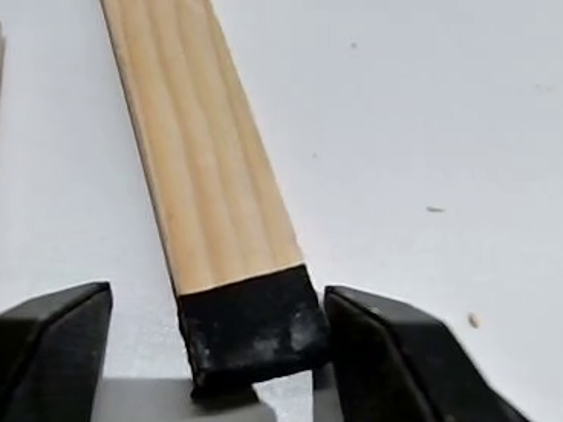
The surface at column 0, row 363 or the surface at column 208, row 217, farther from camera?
surface at column 208, row 217
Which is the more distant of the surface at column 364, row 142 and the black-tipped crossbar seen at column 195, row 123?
surface at column 364, row 142
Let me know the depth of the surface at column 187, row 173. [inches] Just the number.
4.2
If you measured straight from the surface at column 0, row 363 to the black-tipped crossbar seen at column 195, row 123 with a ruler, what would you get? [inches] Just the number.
2.8
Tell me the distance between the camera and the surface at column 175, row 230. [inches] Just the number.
3.9
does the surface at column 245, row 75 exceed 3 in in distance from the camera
yes
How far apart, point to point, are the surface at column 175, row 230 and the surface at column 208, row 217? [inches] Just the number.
0.3
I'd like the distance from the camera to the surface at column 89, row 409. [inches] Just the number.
3.0
